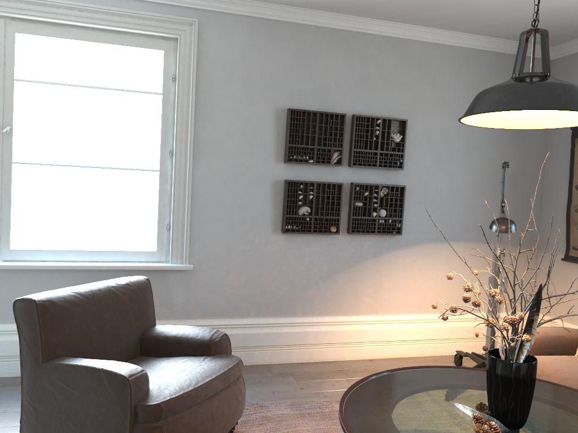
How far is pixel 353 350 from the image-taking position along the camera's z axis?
409 cm

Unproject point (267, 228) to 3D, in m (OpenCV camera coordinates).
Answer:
(-0.17, 0.12, 3.88)

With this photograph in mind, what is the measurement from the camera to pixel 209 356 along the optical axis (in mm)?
2686

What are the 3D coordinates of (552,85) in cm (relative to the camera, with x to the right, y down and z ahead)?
(89, -43, 169)

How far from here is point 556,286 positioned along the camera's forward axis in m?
4.38

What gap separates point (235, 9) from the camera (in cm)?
369

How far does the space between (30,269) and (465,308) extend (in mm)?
3497

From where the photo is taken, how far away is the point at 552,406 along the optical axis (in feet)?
7.03

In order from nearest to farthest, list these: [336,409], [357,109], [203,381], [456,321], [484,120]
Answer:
[484,120] → [203,381] → [336,409] → [357,109] → [456,321]

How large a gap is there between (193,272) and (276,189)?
2.93ft

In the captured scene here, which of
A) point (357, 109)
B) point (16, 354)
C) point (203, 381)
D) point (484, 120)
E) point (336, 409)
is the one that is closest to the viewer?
point (484, 120)

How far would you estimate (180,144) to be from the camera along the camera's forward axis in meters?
3.65

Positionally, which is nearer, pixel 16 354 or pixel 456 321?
pixel 16 354

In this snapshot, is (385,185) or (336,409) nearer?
(336,409)

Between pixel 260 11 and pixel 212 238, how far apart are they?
174 cm

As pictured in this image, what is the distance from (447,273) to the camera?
14.2ft

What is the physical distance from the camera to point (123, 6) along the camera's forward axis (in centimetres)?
351

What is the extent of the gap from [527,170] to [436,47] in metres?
1.40

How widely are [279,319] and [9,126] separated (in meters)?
2.37

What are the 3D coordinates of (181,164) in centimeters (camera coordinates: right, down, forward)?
(-78, -36, 365)

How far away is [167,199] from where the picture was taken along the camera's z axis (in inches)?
146

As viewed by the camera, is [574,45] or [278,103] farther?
[574,45]

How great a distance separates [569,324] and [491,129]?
178 centimetres
